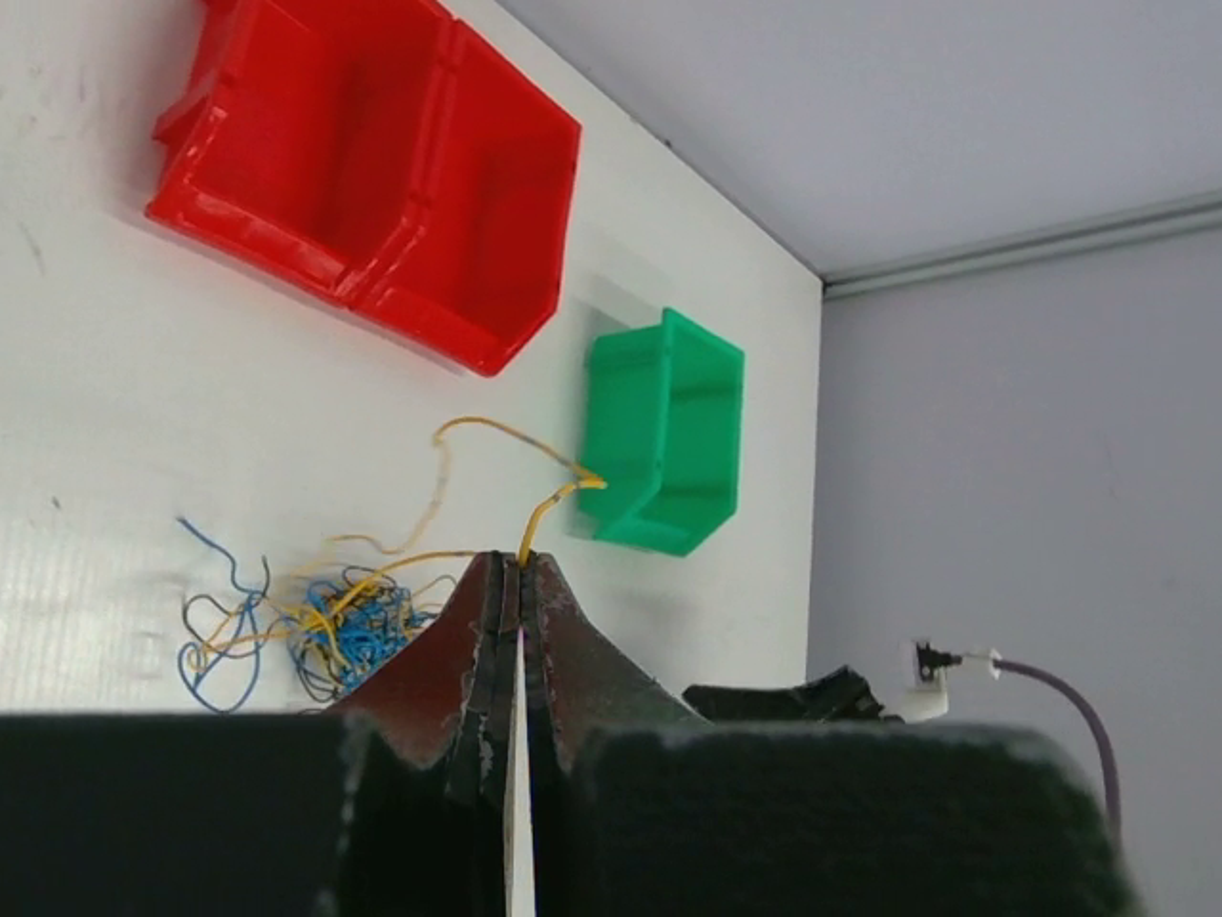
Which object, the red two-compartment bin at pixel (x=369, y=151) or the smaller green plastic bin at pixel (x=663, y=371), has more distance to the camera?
The smaller green plastic bin.
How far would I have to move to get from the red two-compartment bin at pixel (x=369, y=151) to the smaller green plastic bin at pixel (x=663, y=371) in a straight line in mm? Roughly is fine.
263 millimetres.
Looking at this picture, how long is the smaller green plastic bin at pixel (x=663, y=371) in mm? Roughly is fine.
191 millimetres.
